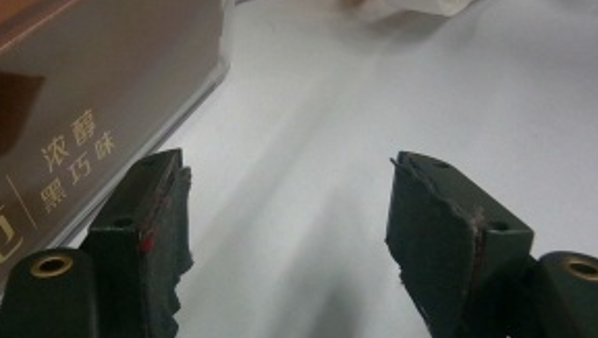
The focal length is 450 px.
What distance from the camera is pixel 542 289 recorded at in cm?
7.1

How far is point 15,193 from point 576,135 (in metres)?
0.182

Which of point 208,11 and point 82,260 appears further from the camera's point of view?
point 208,11

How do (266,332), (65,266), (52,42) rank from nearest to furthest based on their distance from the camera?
1. (65,266)
2. (52,42)
3. (266,332)

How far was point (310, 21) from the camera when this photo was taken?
0.627 feet

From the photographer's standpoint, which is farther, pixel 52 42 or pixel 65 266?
pixel 52 42

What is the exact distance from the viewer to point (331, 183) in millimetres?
143

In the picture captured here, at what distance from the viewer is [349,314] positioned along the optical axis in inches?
4.66

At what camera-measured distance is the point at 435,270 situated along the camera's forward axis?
3.34 inches

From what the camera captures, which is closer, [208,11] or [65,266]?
[65,266]

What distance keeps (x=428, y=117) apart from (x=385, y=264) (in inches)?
2.53

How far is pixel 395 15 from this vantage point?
0.204 m

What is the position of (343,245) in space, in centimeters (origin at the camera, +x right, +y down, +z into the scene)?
(1.2, 2.2, 13.0)

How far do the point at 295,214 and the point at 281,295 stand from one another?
25mm

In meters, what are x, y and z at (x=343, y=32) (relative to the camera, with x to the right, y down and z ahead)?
(0.018, -0.057, 0.191)

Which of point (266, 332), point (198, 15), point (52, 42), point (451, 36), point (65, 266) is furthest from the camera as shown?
point (451, 36)

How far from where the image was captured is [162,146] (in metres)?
0.140

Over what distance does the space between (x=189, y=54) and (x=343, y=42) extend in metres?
0.073

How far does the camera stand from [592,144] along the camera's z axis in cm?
17.4

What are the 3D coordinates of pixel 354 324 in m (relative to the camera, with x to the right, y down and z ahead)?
(0.014, 0.040, 0.117)

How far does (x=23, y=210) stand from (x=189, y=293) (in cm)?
4.5

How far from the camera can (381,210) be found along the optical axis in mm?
140
